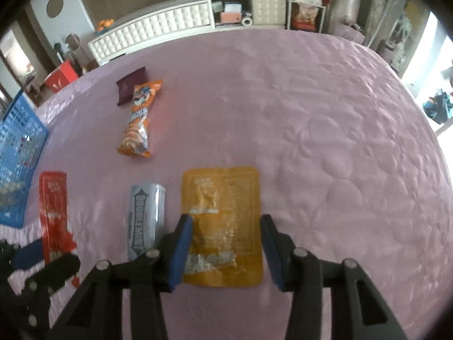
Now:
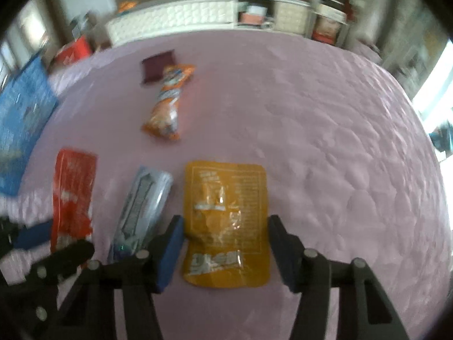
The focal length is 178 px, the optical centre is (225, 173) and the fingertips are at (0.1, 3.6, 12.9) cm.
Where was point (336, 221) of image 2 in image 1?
[313, 216]
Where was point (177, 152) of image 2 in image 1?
[151, 168]
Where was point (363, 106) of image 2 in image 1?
[342, 88]
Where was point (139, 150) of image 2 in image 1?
[118, 171]
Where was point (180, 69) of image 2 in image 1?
[147, 87]
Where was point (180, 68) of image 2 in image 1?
[147, 86]
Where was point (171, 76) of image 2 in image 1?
[140, 96]
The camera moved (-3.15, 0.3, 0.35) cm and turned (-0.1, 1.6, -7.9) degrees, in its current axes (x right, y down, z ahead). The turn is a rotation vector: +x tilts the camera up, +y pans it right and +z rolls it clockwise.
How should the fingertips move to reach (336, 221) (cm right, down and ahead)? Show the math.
In image 1: (313, 216)
Lens distortion: too large to triangulate
Depth by eye ~ 12.3 cm
Right of the camera ~ 9.2 cm
Down from the camera ~ 4.0 cm
Offset = (right, down, depth) - fingertips = (9.2, 4.0, 12.3) - (0.1, 3.6, 12.9) = (9.1, 0.4, -0.6) cm
Between the fingers? no
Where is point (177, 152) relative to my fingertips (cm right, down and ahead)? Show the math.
In image 1: (151, 168)
Lens distortion: too large to triangulate
Depth by eye ~ 15.5 cm
Right of the camera = (x - centre x) * depth / focal length = (177 - 225) * 15.5 / 178 = -4.2 cm
Down from the camera = (y - centre y) * depth / focal length = (152 - 173) * 15.5 / 178 = -1.8 cm
Offset = (right, down, depth) - fingertips = (-4.2, -1.8, 15.5) - (0.1, 3.6, 12.9) = (-4.3, -5.4, 2.6) cm
Between the fingers? no
